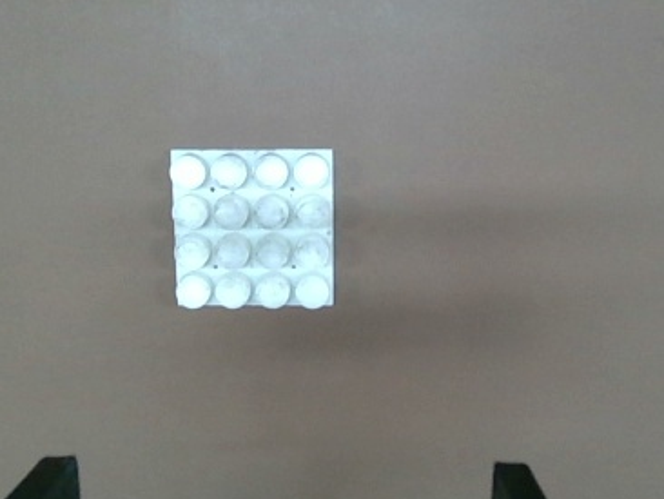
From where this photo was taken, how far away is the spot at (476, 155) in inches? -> 21.6 inches from the camera.
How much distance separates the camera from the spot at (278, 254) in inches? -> The spot at (278, 254) sits about 21.9 inches away.
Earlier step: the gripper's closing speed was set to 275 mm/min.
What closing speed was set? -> The closing speed was set to 275 mm/min.
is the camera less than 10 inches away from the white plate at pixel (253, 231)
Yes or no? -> no
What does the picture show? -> A square white object with a four-by-four grid of round shapes sits on a plain brownish surface, with two dark gripper tips at the bottom edge.
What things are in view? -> A white square grid piece, a brownish surface, two dark gripper tips
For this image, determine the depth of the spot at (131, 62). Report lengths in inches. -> Looks like 21.3 inches.
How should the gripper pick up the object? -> Close the fingers gently on two opposite flat sides, keeping it level so nothing tips out.
